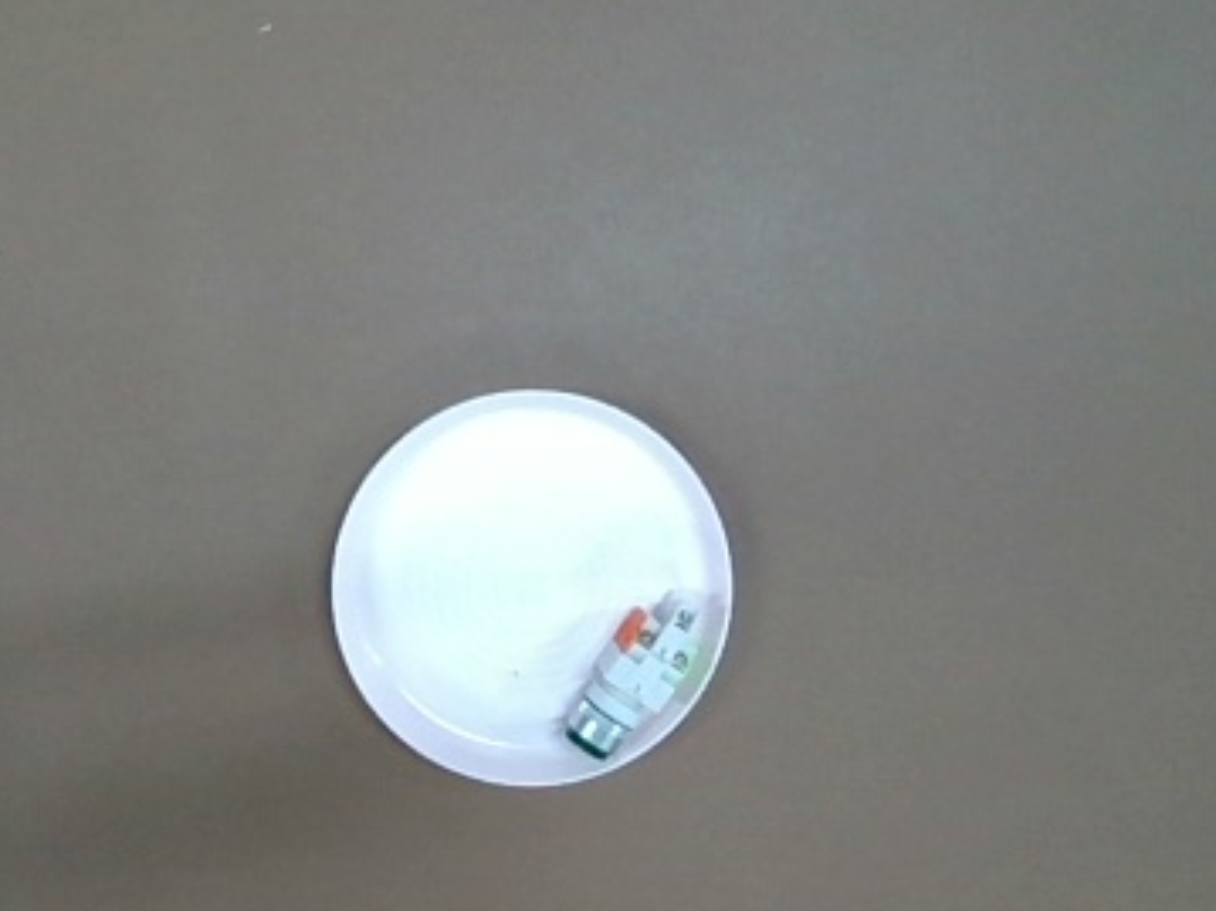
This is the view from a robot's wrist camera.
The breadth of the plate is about 0.184 metres.
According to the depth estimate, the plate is 0.617 metres from the camera.
